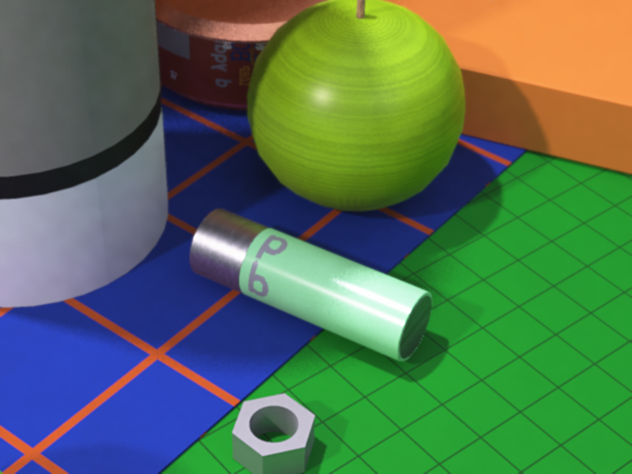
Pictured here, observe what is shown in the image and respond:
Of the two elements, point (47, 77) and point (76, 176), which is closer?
point (47, 77)

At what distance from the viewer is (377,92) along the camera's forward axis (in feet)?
1.238

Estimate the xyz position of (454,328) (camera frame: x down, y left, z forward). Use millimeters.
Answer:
(27, -40, 380)

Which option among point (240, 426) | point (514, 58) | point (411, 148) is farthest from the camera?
point (514, 58)

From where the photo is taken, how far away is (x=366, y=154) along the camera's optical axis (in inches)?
15.01

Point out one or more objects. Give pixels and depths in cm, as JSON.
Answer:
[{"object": "battery", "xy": [311, 284], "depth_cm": 36.5}]

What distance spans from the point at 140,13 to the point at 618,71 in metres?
0.170

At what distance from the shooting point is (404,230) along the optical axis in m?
0.413

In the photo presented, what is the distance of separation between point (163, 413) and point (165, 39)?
0.154 metres

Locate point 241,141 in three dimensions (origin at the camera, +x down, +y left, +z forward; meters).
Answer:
(-0.033, 0.026, 0.448)

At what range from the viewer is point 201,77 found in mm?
452

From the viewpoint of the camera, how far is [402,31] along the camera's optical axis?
0.388 m

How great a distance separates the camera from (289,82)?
384 mm

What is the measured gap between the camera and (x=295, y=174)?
0.394 metres

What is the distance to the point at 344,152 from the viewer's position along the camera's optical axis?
38.1 centimetres

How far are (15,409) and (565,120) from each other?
0.203 metres

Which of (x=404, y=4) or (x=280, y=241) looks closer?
(x=280, y=241)

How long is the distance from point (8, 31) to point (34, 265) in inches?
3.01
